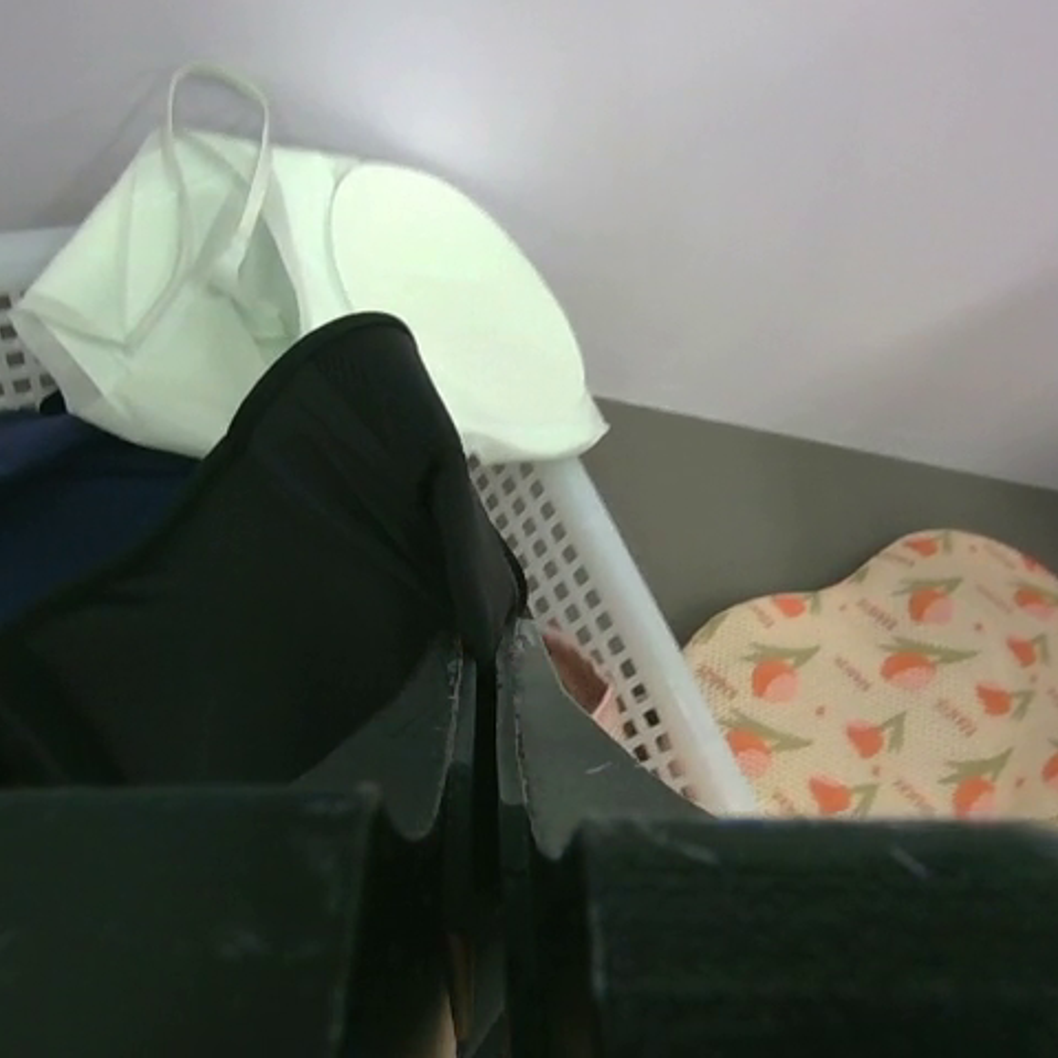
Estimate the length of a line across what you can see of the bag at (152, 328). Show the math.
Actual size ≈ 12.0 cm
Endpoints: (88, 423), (271, 155)
Size in pixels = √((271 − 88)² + (423 − 155)²) = 325 px
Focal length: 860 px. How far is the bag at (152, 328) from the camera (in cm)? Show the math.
Depth = focal length × actual size ÷ size in pixels = 860 × 12.0 ÷ 325 = 31.8 cm
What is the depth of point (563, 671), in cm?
35.6
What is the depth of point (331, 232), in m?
0.32
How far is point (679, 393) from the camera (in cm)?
52.0
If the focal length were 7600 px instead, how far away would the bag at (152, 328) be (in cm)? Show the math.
Depth = focal length × actual size ÷ size in pixels = 7600 × 12.0 ÷ 325 = 280.6 cm
